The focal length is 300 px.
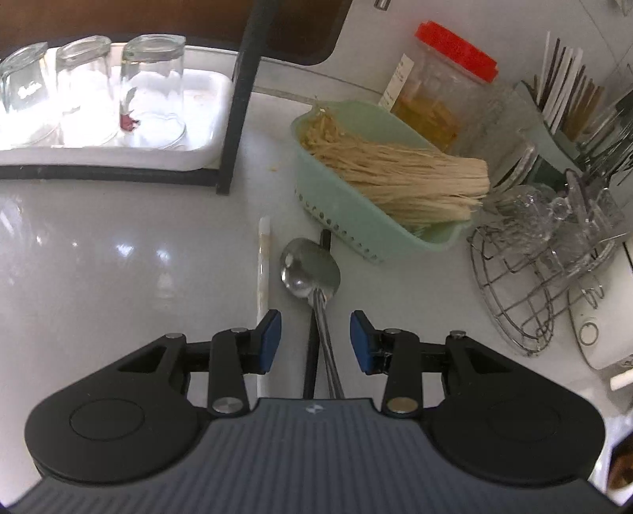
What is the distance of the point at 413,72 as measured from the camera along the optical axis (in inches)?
9.31

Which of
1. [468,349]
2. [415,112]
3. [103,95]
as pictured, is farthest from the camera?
[415,112]

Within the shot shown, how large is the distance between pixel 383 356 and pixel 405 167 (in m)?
0.146

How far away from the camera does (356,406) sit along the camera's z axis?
62mm

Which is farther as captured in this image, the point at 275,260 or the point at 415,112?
the point at 415,112

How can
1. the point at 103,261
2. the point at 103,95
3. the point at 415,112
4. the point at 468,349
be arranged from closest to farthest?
the point at 468,349 < the point at 103,261 < the point at 103,95 < the point at 415,112

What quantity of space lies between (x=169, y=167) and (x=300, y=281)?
125 mm

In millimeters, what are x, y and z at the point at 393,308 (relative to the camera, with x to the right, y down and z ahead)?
(58, 45, 215)

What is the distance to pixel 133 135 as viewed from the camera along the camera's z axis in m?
0.188

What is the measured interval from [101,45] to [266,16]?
0.148 metres

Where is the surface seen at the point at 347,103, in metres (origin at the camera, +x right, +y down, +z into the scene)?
(0.028, -0.129, 0.241)

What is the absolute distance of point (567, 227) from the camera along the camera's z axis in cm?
22.0

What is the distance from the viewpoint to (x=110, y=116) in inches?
7.28

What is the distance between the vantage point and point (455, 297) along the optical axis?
24.6cm

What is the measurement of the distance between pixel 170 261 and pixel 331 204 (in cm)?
11.1

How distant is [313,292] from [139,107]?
7.71 inches

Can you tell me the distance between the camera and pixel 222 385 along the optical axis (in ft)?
0.220

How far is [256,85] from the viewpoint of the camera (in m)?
0.313

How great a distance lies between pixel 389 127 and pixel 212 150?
16.0 cm

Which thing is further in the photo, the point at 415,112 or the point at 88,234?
the point at 415,112

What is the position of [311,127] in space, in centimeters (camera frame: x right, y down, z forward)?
(-0.3, -8.7, 20.2)

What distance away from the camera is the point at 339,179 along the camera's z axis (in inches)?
6.70

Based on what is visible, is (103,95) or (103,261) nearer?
(103,261)
